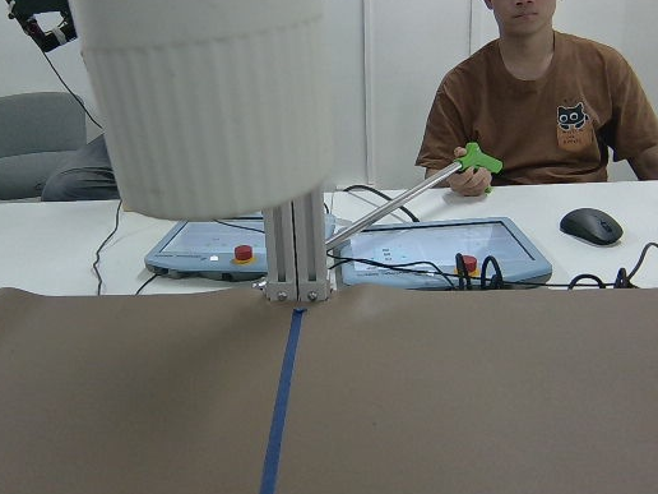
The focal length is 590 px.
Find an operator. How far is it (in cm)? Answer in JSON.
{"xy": [540, 105], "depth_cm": 144.4}
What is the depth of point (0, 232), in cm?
122.2
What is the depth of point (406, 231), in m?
1.003
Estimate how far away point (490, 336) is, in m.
0.548
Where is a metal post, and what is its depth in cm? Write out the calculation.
Location: (296, 247)
Endpoints: (267, 250), (323, 244)
Apparent size = √((323 - 267)² + (250 - 244)²) = 56 px
True size ≈ 5.8 cm
Depth = focal length · true size / apparent size = 590 · 5.8 / 56 = 61.1 cm
